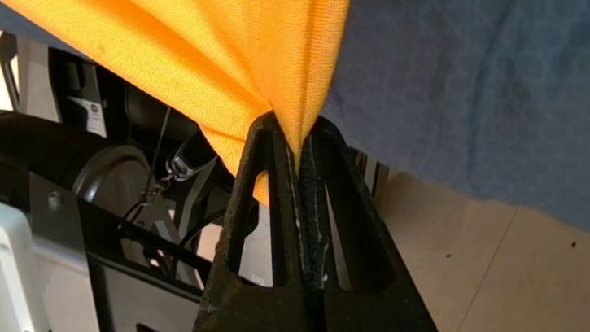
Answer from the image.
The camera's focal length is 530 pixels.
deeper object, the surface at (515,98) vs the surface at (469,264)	the surface at (469,264)
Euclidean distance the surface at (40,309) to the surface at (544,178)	387 mm
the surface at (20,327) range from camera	420 mm
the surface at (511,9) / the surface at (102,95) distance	675 mm
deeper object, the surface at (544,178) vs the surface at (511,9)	the surface at (544,178)
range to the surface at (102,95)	726 mm
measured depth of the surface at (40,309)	412 mm
